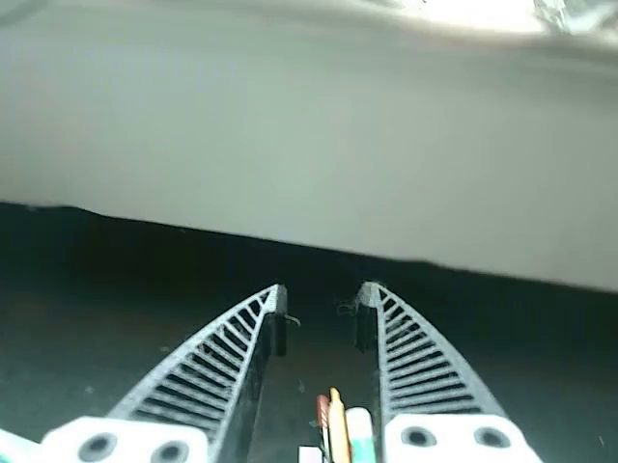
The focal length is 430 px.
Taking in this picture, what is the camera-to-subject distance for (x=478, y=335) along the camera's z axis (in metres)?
0.422

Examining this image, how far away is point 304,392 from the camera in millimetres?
375

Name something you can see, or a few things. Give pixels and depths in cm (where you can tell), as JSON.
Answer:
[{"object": "white wall", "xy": [310, 135]}, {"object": "stationery", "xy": [339, 424], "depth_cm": 35.4}]

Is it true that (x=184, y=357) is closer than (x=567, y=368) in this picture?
Yes

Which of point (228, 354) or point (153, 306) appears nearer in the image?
point (228, 354)

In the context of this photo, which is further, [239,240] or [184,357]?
[239,240]

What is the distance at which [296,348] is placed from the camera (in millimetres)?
401

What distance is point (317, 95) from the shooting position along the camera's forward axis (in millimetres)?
321

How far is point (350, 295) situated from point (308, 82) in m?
0.219

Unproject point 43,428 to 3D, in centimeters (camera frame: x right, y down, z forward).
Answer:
(-21.9, 15.6, 34.3)

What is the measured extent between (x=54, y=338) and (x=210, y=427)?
38.6 cm

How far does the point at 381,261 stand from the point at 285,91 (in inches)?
8.79

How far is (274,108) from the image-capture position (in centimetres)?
33.4

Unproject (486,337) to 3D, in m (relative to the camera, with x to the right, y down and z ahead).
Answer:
(0.160, 0.102, 0.421)

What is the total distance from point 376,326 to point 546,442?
0.339m

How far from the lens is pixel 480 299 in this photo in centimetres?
44.9

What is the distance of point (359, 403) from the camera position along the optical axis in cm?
37.1

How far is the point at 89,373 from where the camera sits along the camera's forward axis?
0.375m
